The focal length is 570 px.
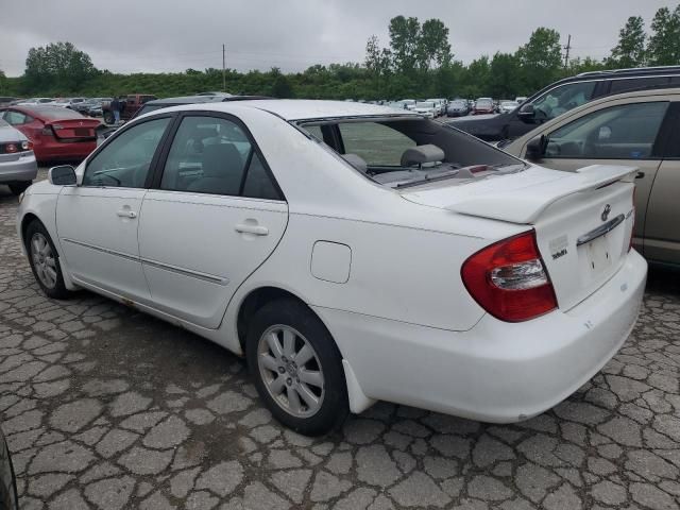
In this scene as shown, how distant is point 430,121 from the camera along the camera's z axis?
361 centimetres

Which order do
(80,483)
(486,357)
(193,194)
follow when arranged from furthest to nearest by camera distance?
(193,194) > (80,483) > (486,357)

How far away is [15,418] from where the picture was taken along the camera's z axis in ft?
9.52

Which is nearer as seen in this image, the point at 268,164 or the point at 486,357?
the point at 486,357

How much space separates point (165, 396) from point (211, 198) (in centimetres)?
111

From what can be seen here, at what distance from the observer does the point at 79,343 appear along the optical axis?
148 inches

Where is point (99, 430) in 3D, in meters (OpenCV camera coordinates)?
(-1.17, 0.86, 2.76)

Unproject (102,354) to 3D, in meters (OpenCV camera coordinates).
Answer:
(-1.51, 0.63, 3.60)

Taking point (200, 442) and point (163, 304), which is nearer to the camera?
point (200, 442)

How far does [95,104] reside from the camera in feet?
158

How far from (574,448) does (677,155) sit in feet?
8.71

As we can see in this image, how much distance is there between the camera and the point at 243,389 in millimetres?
3154

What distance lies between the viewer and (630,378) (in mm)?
3166

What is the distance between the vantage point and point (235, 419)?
2.85 metres

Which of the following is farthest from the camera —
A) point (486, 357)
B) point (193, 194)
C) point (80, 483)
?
point (193, 194)

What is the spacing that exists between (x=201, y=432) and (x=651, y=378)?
8.06 feet

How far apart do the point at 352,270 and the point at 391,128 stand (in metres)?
1.62

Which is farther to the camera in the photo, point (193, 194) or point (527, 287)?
point (193, 194)

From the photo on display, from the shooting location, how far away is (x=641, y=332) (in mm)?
3791

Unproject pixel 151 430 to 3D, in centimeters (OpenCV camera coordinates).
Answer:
(-92, 85, 275)

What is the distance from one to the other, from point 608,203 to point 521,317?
2.90 feet

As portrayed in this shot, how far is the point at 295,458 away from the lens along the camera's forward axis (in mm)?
2533

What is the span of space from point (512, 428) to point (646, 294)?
2.44m
